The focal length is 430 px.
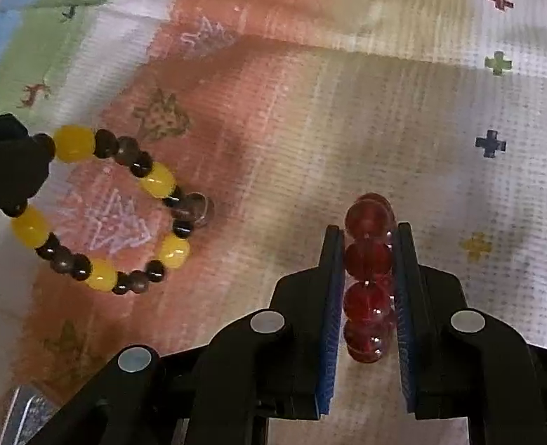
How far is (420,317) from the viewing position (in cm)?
8.3

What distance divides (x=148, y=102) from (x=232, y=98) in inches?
2.26

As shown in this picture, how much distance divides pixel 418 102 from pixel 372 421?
0.167m

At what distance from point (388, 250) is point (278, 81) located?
0.513ft

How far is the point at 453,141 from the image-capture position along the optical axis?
207 millimetres

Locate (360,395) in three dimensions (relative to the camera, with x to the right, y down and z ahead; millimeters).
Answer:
(35, 80, 184)

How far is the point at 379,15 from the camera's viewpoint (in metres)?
0.245

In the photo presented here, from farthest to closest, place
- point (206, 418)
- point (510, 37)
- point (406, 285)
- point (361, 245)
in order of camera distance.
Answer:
point (510, 37), point (361, 245), point (406, 285), point (206, 418)

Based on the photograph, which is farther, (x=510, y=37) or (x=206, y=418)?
(x=510, y=37)

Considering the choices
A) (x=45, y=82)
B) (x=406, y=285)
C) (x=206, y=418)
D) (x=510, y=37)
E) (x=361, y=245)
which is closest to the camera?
(x=206, y=418)

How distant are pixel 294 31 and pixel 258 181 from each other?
0.341ft

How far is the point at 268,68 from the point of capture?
0.821 ft

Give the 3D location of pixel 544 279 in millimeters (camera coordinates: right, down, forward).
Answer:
(124, 32, 174)

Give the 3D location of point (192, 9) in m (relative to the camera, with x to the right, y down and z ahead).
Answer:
(-0.065, -0.148, 0.282)

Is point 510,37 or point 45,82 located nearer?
point 510,37

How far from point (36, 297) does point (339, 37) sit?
0.803 feet

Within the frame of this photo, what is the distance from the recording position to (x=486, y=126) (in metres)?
0.204

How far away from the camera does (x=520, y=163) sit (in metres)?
0.193

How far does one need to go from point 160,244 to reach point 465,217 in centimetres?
15.7

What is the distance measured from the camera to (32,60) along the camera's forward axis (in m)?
0.309

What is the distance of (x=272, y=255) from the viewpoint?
0.706 ft

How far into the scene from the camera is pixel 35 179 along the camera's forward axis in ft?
0.365

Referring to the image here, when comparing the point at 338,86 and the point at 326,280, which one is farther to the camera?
the point at 338,86
